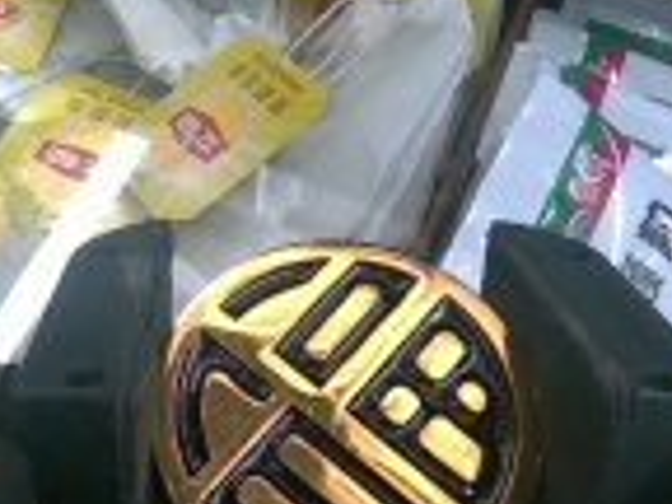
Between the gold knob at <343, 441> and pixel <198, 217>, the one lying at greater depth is pixel <198, 217>.
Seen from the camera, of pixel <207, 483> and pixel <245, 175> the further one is pixel <245, 175>.
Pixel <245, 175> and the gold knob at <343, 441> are 81 mm apart.
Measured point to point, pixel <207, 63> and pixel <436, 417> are 103 mm apart.
